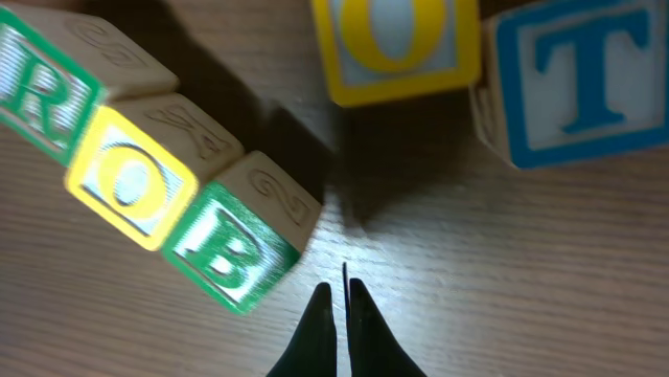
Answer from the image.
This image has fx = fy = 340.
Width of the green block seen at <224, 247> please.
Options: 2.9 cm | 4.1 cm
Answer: 2.9 cm
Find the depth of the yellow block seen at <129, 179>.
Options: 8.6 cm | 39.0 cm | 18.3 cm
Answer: 8.6 cm
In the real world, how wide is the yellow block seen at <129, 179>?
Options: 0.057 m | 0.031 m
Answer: 0.031 m
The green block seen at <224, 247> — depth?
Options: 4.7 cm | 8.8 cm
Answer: 8.8 cm
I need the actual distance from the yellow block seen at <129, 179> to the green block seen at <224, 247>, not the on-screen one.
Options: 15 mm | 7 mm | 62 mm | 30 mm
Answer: 30 mm
